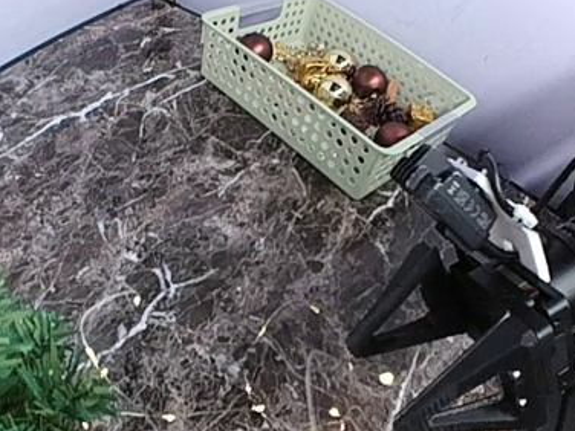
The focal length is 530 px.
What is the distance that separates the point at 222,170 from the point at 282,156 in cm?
7.3

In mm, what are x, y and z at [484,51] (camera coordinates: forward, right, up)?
(646, 257, 224)

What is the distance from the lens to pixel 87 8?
714 mm

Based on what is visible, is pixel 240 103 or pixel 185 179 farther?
pixel 240 103

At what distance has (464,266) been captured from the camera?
305 millimetres

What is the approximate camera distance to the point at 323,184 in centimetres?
56.7

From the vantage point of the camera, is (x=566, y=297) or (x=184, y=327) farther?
(x=184, y=327)

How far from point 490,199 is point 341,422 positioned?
23.7cm

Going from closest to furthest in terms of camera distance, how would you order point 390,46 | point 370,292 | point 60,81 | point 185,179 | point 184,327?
point 184,327
point 370,292
point 185,179
point 60,81
point 390,46

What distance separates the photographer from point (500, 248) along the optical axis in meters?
0.251

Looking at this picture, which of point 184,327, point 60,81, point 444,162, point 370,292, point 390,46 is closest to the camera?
point 444,162

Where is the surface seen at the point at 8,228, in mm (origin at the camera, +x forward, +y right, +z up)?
(441, -259, -7)

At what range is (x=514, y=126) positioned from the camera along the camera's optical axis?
0.683 meters

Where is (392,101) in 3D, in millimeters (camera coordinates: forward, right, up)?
(640, 129, 144)

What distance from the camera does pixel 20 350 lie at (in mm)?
134

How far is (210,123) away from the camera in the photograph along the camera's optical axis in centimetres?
59.5

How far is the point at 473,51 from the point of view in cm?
65.4

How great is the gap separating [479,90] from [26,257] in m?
0.594

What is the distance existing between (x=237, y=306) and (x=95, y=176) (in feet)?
0.656

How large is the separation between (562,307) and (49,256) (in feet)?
1.317

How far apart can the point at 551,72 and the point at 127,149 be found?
528mm

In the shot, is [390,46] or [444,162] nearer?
[444,162]

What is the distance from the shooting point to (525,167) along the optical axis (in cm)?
70.8
